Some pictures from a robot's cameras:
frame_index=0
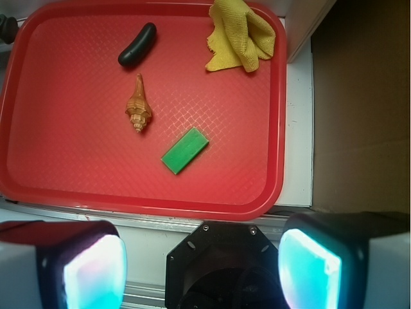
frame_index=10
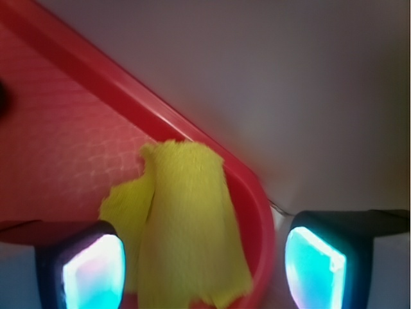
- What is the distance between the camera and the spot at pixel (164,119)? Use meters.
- 0.132 meters
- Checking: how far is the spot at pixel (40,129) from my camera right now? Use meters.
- 0.117 meters
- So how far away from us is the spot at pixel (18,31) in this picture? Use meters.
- 0.116 meters
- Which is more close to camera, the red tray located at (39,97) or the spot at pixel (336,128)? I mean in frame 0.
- the spot at pixel (336,128)
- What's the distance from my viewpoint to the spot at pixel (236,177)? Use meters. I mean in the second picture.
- 0.145 meters
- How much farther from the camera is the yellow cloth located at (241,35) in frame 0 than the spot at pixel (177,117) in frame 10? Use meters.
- 0.124 meters
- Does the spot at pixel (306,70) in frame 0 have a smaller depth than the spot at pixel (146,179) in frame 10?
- no
